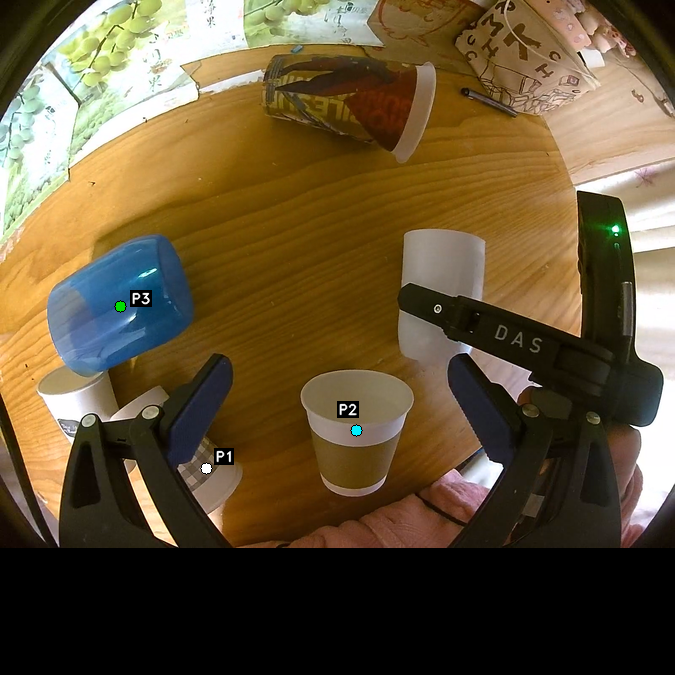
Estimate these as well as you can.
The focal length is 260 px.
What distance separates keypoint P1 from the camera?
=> 11 centimeters.
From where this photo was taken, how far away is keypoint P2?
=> 12 centimeters.
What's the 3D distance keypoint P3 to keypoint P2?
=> 15 centimeters.
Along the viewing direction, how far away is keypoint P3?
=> 10 centimeters.
